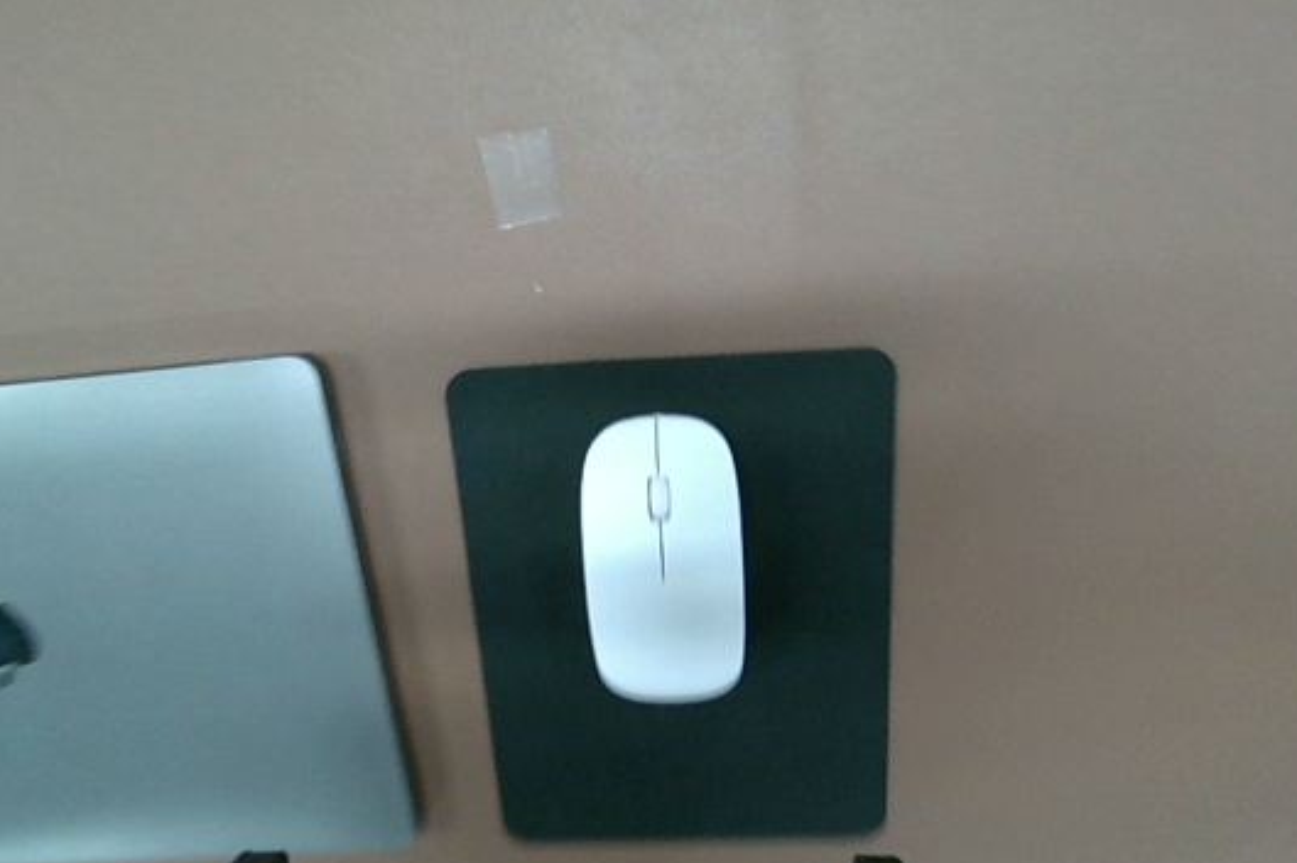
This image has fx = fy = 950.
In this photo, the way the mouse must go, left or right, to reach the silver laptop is left.
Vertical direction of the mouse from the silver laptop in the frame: up
